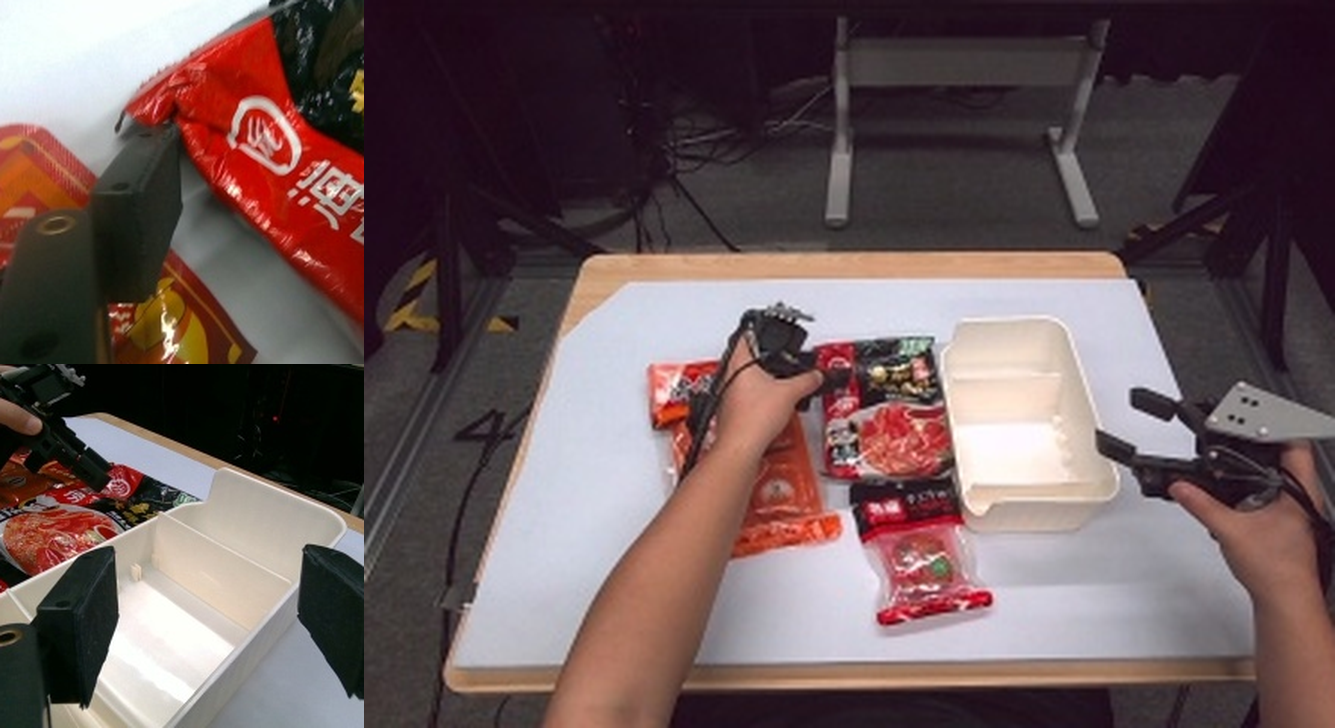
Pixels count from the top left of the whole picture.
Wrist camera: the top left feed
1. The surface at (44, 27) to the red-and-black sauce packet at (339, 189), how far (cm)? Roughly is fine. Digits only.
12
2. Please report the distance between the lens and the red-and-black sauce packet at (339, 189). In cm, please. Roughly is fine. Digits only.
10
3. What's the depth to the surface at (329, 291) (cm)? Roughly is fine. Digits only.
9
4. Quick sanity check: the surface at (44, 27) more than 20 cm out from the camera? Write 1 for yes and 0 for no.
0
5. Need depth of the surface at (189, 291) from the camera. In cm, please. Roughly is fine. Digits only.
10
6. does the surface at (332, 63) exceed 30 cm in distance from the camera
Write 1 for yes and 0 for no.
0
7. What's the spatial distance between the surface at (329, 291) and the surface at (155, 120) (cm)? Roughly is fine. Digits only.
6
8. What's the depth of the surface at (155, 120) in this frame (cm)? Roughly is fine. Digits only.
10
